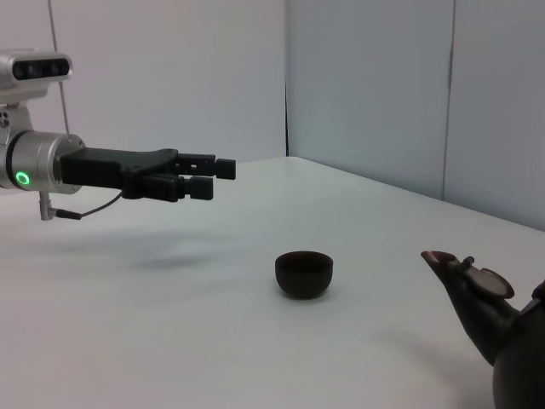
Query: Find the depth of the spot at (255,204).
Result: around 718 millimeters
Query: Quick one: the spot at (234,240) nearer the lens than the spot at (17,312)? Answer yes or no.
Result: no
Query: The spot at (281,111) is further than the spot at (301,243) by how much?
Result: around 411 millimeters
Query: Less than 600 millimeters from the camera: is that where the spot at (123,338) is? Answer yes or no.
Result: yes
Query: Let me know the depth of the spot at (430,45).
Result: around 682 millimeters
